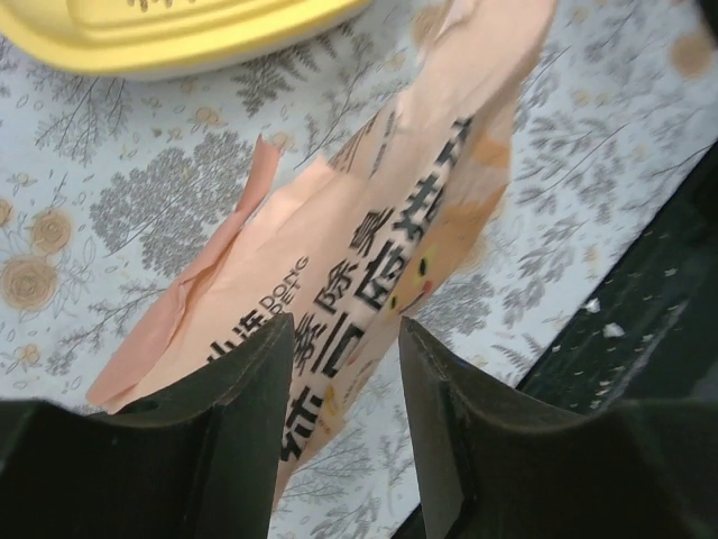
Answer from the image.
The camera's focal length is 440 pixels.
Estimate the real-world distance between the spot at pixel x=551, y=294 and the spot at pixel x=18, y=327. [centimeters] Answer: 41.0 centimeters
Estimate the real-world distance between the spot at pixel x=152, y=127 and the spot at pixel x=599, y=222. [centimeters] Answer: 36.4 centimeters
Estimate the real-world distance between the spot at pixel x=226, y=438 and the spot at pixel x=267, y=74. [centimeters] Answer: 32.7 centimeters
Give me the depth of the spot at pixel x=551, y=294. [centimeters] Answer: 35.8 centimeters
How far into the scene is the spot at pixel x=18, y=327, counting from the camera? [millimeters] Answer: 319 millimeters
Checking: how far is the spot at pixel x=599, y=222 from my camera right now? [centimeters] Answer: 36.2 centimeters
